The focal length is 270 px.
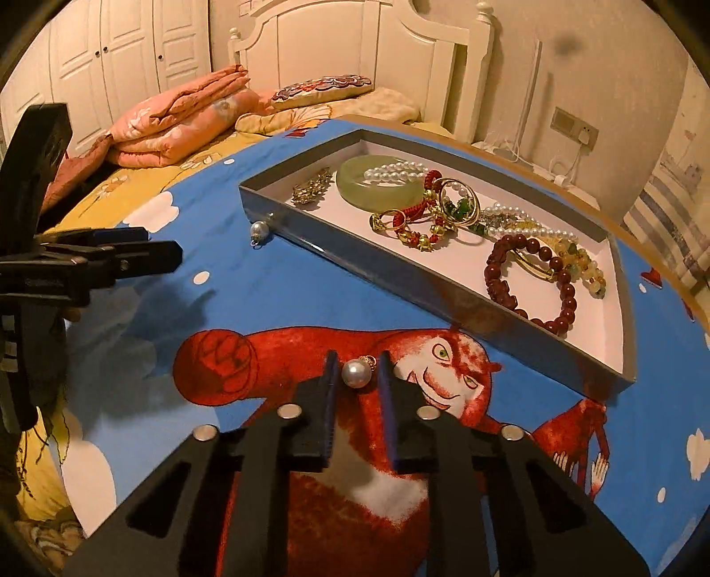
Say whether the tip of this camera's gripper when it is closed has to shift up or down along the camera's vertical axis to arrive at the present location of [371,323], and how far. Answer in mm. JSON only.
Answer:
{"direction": "up", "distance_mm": 21}

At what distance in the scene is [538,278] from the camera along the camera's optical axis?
170mm

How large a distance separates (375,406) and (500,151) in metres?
0.95

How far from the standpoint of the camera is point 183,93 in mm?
638

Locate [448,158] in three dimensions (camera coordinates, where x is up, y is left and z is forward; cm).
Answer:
(13.7, -9.2, 24.1)

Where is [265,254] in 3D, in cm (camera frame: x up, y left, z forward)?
(2.7, 6.3, 17.8)

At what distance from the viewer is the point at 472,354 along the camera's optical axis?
5.28 inches

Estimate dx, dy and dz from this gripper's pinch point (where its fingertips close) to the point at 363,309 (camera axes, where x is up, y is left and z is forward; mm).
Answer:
(28, -3, 23)

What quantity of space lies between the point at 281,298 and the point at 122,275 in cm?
9.5

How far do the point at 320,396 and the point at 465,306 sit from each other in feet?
0.28

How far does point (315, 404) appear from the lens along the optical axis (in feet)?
0.27

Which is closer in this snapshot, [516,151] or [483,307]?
[483,307]

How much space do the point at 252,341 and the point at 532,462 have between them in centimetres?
13.5

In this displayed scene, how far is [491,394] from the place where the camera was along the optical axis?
0.12 metres

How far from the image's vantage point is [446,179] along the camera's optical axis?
0.18m

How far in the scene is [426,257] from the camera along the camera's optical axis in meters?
0.18

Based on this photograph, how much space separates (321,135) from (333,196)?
0.17 m

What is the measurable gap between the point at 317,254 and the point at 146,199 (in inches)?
28.62

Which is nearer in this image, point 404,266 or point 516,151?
point 404,266

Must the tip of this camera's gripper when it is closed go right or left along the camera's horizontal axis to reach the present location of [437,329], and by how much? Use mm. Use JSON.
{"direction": "right", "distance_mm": 43}

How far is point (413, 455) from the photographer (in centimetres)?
6.3

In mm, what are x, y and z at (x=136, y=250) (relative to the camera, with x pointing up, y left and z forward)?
(23, 115, 107)

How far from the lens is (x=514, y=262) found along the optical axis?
0.18m

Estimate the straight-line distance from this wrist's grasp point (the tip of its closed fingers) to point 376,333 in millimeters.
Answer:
23

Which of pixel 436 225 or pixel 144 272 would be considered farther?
pixel 436 225

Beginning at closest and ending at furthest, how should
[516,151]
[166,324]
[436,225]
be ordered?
[166,324]
[436,225]
[516,151]

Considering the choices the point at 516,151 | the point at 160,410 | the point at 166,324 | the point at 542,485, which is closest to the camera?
the point at 542,485
